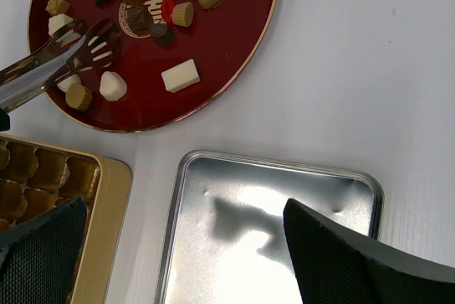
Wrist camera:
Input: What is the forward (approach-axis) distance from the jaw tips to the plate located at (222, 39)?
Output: Roughly 238 mm.
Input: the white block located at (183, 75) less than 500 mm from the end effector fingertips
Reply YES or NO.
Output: YES.
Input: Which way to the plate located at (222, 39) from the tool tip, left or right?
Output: Right.
